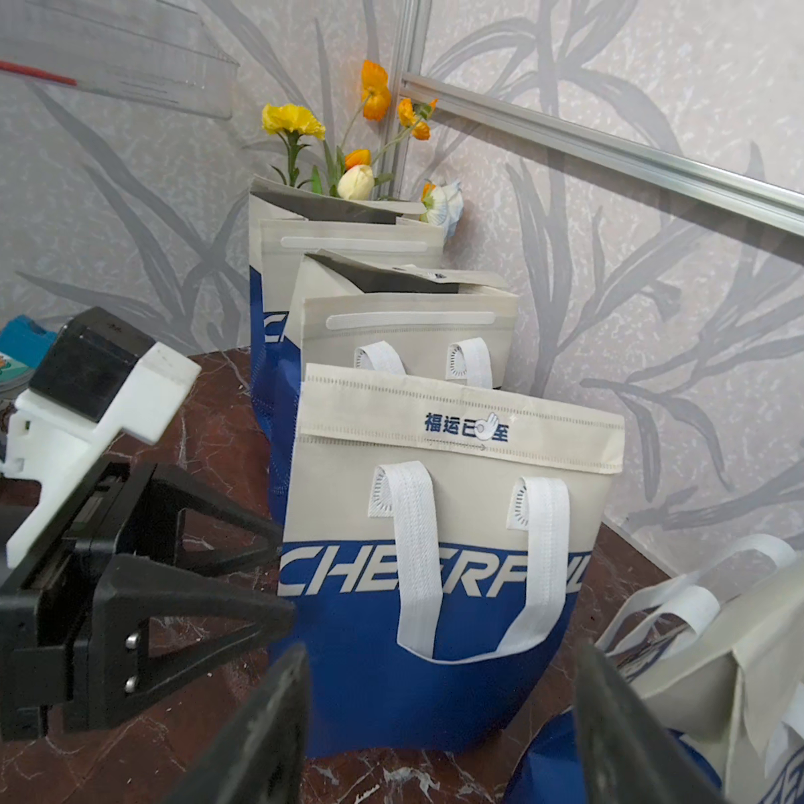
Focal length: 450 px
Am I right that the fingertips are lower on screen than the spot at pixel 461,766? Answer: no
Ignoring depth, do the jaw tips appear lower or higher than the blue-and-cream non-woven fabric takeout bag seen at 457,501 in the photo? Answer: lower
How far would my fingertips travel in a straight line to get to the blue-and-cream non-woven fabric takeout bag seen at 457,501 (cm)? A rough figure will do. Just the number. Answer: 15
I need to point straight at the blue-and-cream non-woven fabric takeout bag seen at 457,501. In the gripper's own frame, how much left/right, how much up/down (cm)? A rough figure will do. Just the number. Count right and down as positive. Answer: (1, 7)
